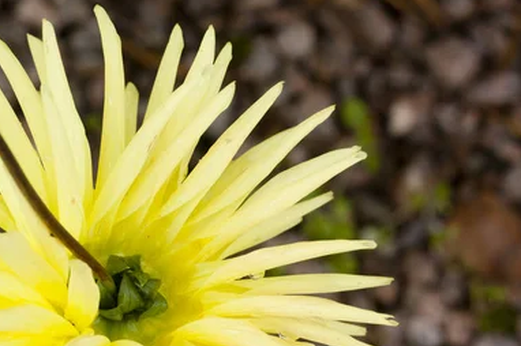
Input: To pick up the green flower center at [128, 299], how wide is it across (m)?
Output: It measures about 0.02 meters.
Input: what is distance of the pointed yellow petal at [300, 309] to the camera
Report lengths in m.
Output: Looks like 0.27 meters.
